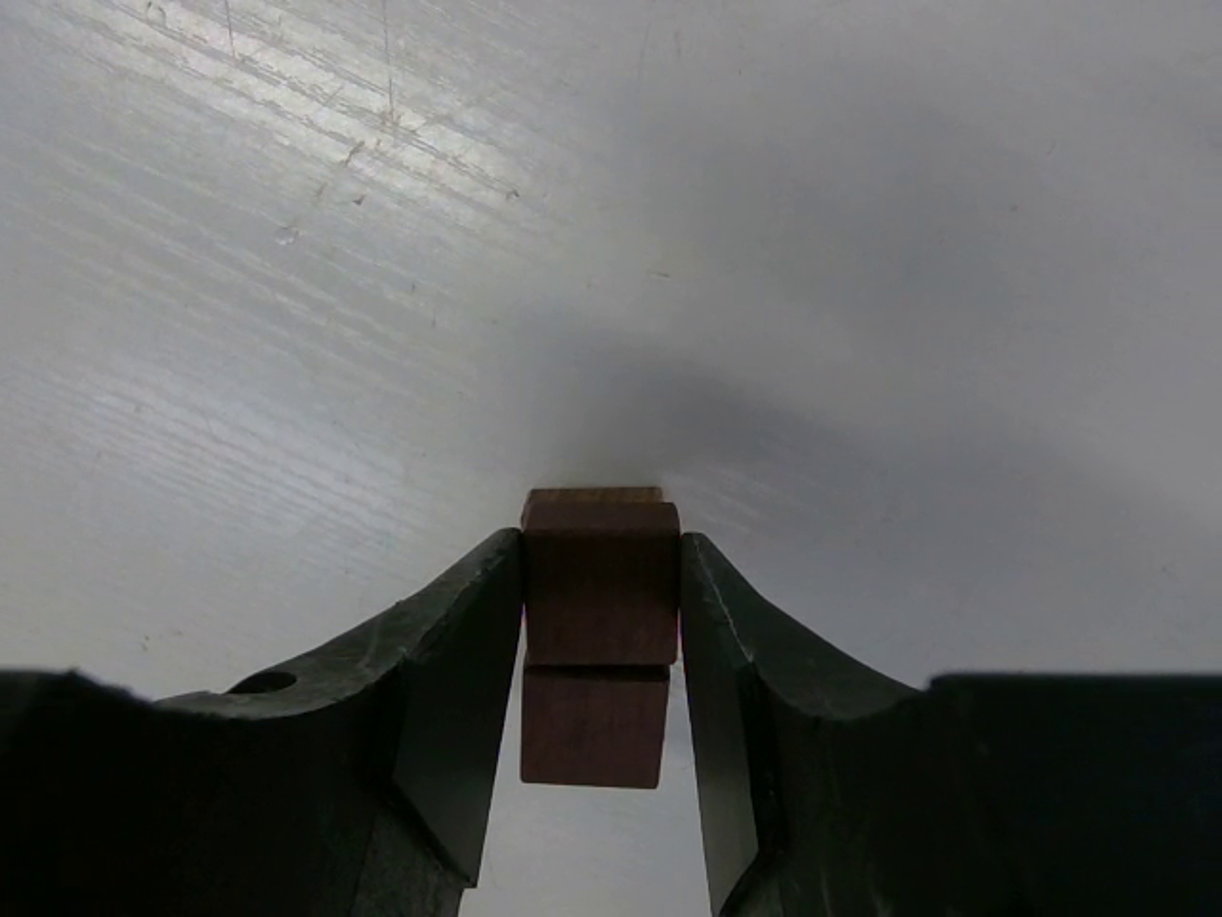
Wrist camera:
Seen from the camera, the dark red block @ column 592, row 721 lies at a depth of 14.8 centimeters.
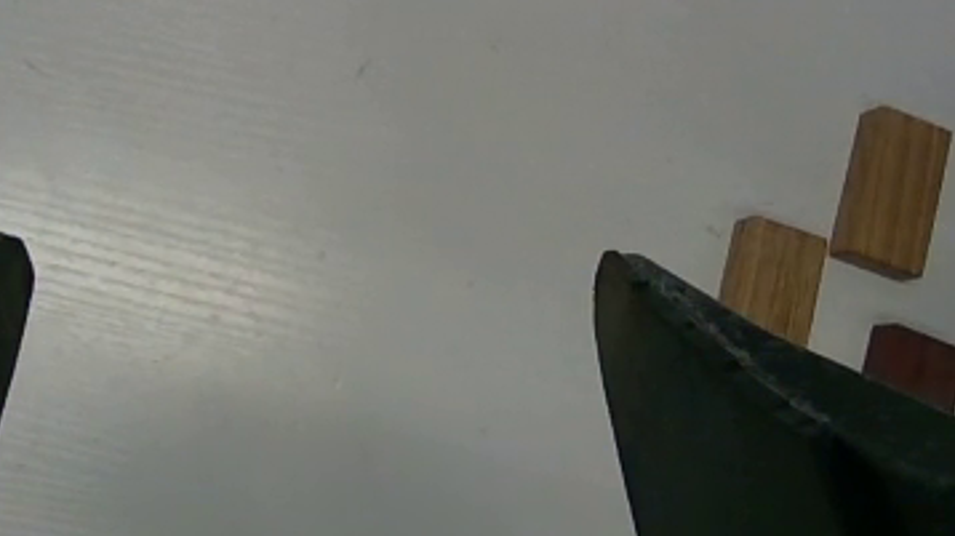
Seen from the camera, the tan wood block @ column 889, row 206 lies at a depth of 38.4 centimeters.
